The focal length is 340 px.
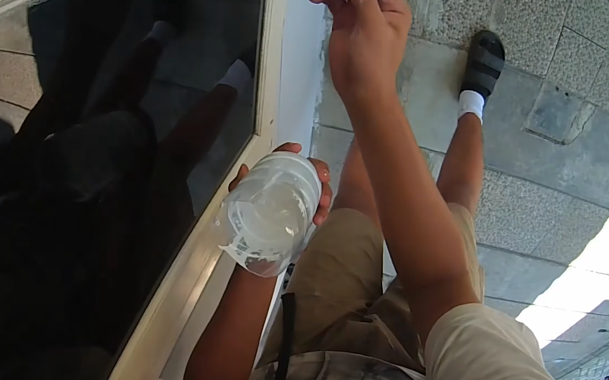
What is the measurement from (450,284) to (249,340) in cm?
27.3

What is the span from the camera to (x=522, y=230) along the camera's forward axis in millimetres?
1286

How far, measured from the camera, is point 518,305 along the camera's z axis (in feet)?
5.383

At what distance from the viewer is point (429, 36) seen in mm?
904

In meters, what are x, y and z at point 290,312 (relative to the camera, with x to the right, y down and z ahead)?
(-0.022, 0.203, 0.535)

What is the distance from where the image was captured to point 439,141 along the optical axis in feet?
3.760

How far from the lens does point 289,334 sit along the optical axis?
1.632 feet

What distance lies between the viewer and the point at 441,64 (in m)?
0.951

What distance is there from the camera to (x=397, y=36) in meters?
0.261

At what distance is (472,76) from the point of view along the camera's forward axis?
887 millimetres

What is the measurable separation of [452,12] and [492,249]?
1056 mm

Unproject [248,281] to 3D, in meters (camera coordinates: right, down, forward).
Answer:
(-0.073, 0.119, 0.427)

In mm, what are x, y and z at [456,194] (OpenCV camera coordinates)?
(336, 10, 699)

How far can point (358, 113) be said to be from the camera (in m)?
0.315
